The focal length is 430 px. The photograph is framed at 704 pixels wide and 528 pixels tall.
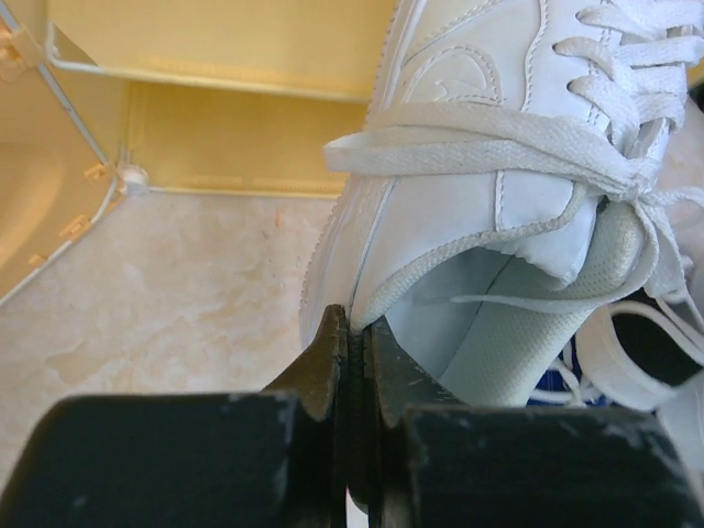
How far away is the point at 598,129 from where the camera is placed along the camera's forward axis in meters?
0.125

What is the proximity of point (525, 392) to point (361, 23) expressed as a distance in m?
0.233

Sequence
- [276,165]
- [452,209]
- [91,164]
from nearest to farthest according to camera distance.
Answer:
[452,209], [91,164], [276,165]

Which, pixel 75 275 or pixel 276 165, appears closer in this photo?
pixel 75 275

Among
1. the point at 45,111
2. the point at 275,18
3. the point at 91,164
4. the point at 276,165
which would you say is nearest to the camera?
the point at 45,111

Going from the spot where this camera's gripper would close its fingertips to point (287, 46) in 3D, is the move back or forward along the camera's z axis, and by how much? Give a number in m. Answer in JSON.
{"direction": "forward", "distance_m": 0.099}

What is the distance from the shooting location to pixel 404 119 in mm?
132

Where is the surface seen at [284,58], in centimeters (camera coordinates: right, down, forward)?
(-4.2, -11.8, 24.5)

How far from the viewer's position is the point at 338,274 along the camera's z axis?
13.8 cm

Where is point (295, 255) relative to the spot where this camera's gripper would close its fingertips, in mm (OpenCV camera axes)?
(-57, -27, 236)

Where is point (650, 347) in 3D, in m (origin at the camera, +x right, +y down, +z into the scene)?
(0.219, 0.061, 0.317)

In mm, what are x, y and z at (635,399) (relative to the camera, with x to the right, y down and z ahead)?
(213, 104, 326)

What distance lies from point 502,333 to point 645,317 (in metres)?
0.240

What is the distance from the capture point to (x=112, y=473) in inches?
1.21

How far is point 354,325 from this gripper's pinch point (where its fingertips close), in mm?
24

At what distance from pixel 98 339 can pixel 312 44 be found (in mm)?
268

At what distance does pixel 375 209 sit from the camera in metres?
0.129

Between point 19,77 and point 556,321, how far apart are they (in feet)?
0.831

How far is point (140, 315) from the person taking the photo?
0.341 m

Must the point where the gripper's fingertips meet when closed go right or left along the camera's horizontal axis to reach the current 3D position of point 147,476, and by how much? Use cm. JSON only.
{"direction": "left", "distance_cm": 1.6}

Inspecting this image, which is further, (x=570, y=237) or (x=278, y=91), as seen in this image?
(x=278, y=91)

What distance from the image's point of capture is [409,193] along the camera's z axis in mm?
126

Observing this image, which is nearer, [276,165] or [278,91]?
[278,91]

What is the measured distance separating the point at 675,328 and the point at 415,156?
11.53 inches

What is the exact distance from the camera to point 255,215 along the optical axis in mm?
385

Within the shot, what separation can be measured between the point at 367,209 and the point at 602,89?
0.080 metres

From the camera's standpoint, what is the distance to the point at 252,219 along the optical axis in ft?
1.259
